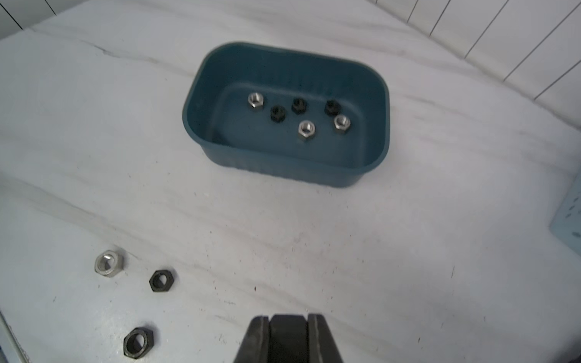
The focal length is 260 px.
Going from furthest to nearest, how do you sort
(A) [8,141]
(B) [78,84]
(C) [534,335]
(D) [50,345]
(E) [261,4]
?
1. (E) [261,4]
2. (B) [78,84]
3. (A) [8,141]
4. (C) [534,335]
5. (D) [50,345]

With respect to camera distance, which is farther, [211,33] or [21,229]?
[211,33]

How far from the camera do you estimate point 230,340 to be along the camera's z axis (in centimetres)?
26.4

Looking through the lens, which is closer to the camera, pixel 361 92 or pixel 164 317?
pixel 164 317

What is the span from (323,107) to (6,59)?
0.50 meters

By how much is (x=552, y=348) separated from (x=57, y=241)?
562 mm

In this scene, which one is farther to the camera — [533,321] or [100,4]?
[100,4]

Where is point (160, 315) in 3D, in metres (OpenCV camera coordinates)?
(-0.137, 0.131, 0.269)

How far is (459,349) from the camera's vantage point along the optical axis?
0.28 m

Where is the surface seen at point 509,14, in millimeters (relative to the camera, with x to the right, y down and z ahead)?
(347, -245, 411)

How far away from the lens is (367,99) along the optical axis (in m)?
0.39

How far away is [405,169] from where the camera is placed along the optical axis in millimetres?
368

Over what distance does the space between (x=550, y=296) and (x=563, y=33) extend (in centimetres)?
34.9

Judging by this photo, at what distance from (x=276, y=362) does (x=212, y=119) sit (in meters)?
0.34

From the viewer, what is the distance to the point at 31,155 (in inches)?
13.14

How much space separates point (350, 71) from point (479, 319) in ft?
1.06

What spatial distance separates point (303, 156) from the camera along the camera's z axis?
0.36m

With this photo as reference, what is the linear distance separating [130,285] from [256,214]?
0.15 metres

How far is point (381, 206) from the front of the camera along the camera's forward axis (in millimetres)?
340

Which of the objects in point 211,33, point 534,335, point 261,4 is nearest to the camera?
point 534,335

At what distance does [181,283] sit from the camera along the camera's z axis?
0.28m

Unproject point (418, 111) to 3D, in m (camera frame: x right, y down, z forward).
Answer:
(0.206, -0.105, 0.418)

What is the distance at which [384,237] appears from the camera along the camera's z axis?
1.056 feet
